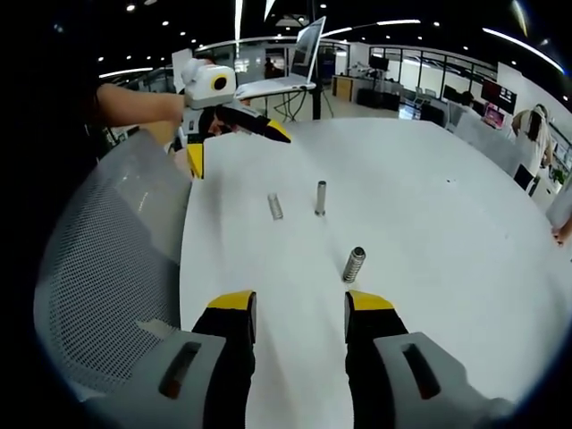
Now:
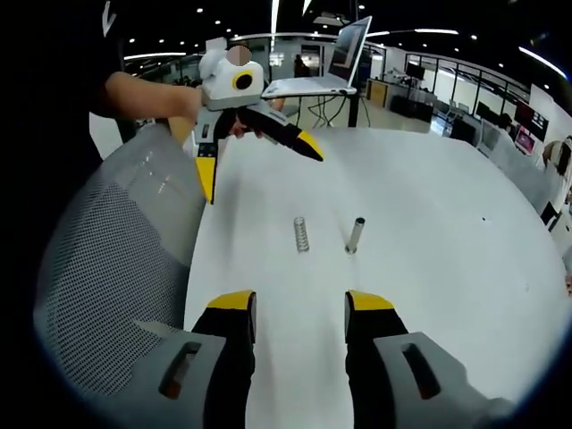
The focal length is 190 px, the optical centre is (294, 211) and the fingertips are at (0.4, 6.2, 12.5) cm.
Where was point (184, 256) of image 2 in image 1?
[173, 253]
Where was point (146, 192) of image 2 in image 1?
[135, 193]
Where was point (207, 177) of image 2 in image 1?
[197, 158]
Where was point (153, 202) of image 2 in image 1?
[142, 203]
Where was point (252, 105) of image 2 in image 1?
[227, 103]
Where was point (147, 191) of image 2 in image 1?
[137, 192]
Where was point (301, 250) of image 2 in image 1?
[276, 218]
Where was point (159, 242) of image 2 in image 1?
[150, 240]
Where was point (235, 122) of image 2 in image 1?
[213, 120]
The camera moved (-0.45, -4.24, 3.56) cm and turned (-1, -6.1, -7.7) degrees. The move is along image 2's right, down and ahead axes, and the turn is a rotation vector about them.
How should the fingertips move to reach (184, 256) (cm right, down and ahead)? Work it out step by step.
In image 1: (173, 253)
Lens distortion: too large to triangulate
Depth by eye ≈ 25.6 cm
Right of the camera ≈ -17.2 cm
Down from the camera ≈ 7.2 cm
Offset = (right, down, depth) - fingertips = (-17.2, 7.2, 25.6) - (0.4, 6.2, 12.5) = (-17.6, 1.0, 13.1) cm
Between the fingers? no
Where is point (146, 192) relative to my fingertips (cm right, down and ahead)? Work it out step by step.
In image 1: (135, 193)
Lens distortion: too large to triangulate
Depth by eye ≈ 21.7 cm
Right of the camera ≈ -21.9 cm
Down from the camera ≈ -2.7 cm
Offset = (right, down, depth) - fingertips = (-21.9, -2.7, 21.7) - (0.4, 6.2, 12.5) = (-22.3, -8.9, 9.2) cm
Between the fingers? no
